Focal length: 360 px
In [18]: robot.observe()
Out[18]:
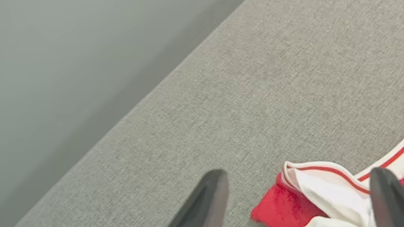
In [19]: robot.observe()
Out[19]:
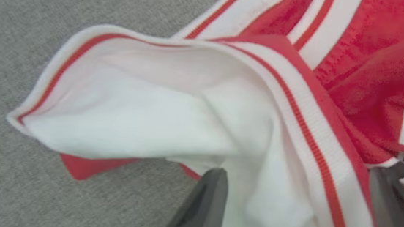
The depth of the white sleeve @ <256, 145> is 4.4 in.
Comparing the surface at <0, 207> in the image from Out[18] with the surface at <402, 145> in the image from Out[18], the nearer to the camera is the surface at <402, 145> in the image from Out[18].
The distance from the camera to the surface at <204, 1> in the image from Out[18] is 23.4 in.
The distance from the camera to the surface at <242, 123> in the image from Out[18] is 12.4 in.
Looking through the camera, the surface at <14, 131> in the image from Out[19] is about 7.0 in away.
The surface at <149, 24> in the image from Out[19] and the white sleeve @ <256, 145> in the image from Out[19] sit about 3.6 in from each other.
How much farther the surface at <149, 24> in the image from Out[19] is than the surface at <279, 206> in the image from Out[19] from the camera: 2.7 in.
